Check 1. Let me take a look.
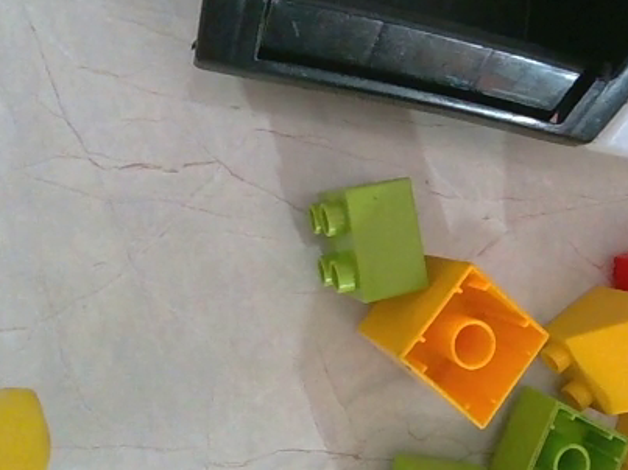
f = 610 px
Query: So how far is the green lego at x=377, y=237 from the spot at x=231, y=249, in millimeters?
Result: 48
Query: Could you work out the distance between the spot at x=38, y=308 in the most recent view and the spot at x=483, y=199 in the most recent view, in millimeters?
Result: 142
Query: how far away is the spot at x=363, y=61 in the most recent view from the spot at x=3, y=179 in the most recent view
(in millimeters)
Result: 105
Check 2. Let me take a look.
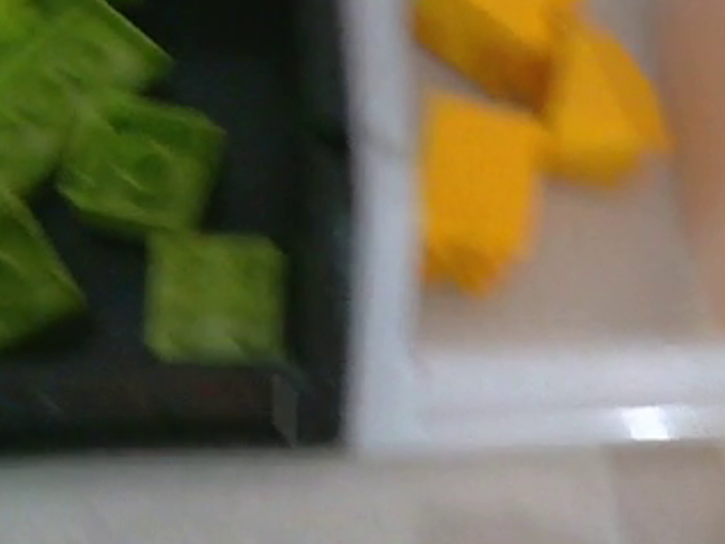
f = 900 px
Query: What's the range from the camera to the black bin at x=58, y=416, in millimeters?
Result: 204
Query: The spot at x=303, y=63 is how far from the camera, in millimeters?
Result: 199
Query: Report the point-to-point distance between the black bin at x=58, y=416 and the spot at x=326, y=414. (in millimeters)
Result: 61
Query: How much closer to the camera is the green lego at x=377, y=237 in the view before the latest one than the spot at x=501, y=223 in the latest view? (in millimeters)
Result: 70
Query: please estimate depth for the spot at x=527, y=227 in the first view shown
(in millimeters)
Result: 211
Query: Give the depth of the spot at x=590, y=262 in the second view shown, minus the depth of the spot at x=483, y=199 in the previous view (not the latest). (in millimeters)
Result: 65
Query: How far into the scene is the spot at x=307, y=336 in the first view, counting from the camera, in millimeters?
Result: 195
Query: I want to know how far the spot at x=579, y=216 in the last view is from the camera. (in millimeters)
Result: 276
